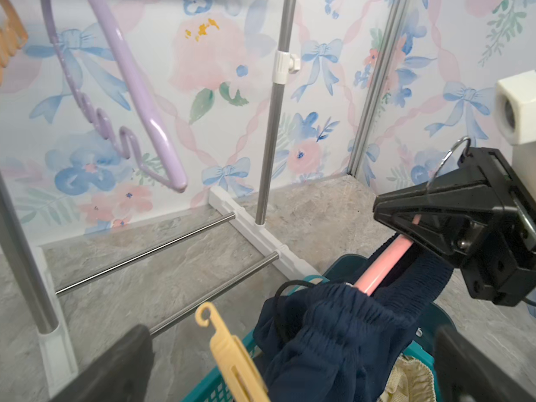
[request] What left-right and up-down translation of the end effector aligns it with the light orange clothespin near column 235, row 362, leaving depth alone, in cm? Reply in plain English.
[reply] Move the gripper 4 centimetres left and 7 centimetres down.
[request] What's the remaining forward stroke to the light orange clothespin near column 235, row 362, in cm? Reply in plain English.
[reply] 4 centimetres or so.
